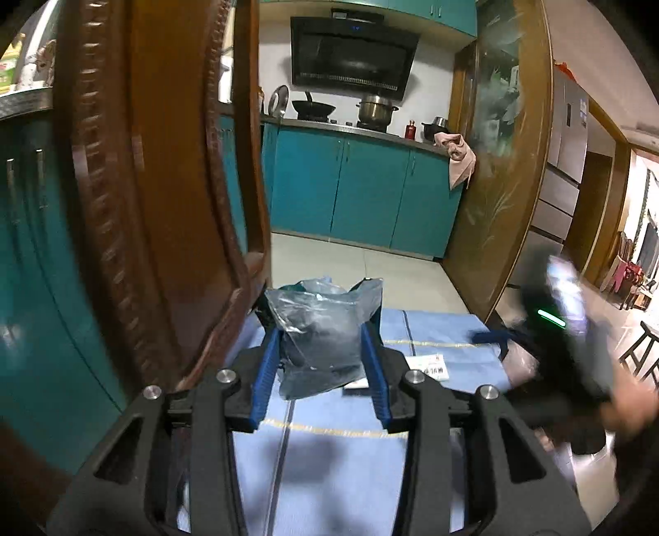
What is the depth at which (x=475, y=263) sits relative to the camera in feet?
4.086

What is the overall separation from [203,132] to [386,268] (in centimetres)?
145.5

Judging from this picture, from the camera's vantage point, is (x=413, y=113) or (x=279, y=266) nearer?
(x=279, y=266)

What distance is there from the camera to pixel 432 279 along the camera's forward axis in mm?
1489

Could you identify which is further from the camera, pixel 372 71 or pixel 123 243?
pixel 372 71

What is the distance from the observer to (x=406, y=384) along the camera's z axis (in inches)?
2.77

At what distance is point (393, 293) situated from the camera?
129.5cm

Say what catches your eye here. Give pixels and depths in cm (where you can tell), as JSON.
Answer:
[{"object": "wooden-framed glass door", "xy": [503, 165]}, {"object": "blue cloth", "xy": [338, 466], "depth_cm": 18.8}, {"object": "crumpled clear plastic bag", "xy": [317, 334]}, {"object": "brown wooden chair", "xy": [157, 186], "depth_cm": 13.3}]

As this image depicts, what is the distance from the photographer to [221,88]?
764mm

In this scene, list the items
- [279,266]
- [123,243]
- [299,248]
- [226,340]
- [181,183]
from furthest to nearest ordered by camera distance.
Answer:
[299,248] → [279,266] → [226,340] → [181,183] → [123,243]

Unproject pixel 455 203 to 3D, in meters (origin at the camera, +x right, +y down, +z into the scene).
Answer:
(0.919, -0.415, 1.492)

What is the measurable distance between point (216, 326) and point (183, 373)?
63mm

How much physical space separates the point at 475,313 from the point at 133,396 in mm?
1422

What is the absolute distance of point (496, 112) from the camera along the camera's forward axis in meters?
1.027

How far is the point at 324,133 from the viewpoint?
4.603 feet

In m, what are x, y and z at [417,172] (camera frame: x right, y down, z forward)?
(0.619, -0.589, 1.440)

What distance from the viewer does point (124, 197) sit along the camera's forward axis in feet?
0.338

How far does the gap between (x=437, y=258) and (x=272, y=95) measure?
170.9cm
